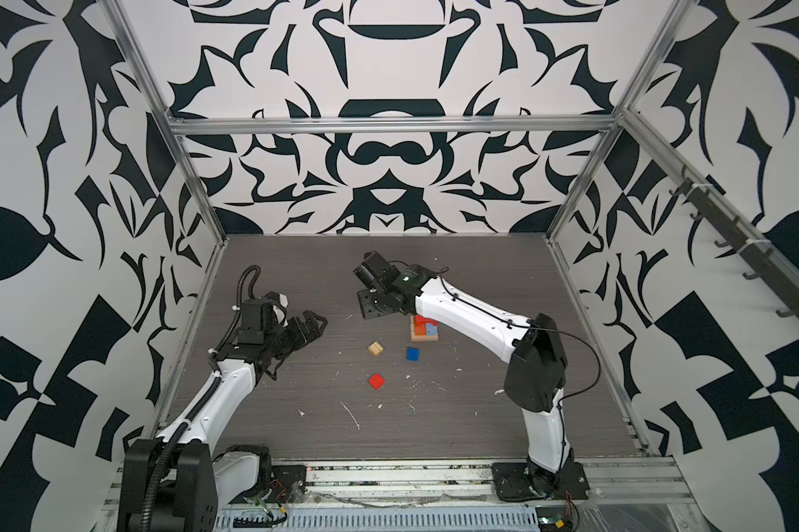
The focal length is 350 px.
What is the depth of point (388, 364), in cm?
93.2
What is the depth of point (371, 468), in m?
0.785
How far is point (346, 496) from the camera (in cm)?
74.4
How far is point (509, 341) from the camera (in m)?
0.509
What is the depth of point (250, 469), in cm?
62.7
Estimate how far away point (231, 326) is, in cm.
67.0
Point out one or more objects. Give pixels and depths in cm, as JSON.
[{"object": "dark blue cube block", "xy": [414, 354], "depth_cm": 94.9}, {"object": "aluminium corner frame post", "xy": [208, 206], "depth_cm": 116.7}, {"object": "ribbed natural wood square block", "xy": [375, 347], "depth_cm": 94.7}, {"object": "small red cube block", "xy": [376, 381], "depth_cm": 89.6}]
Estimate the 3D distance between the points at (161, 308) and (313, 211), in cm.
54.5
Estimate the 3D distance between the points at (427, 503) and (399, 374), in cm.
28.6
